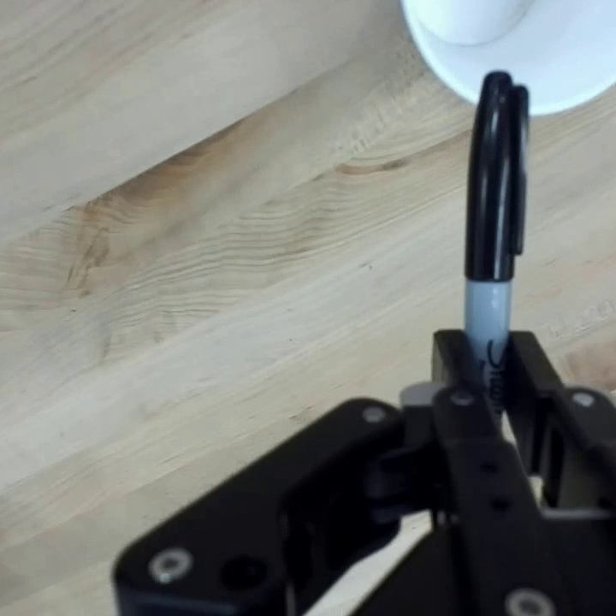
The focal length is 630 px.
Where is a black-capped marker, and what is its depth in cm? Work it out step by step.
Position in the image: (488, 231)
Opposite edges: (467, 232), (524, 235)
Size in the image = √((524 − 467)² + (235 − 232)²) = 57 px
Physical size ≈ 1.4 cm
Depth = focal length × physical size ÷ size in the image = 630 × 1.4 ÷ 57 = 15.5 cm
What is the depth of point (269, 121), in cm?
30.7
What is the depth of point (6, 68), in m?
0.287
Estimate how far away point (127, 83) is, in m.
0.294
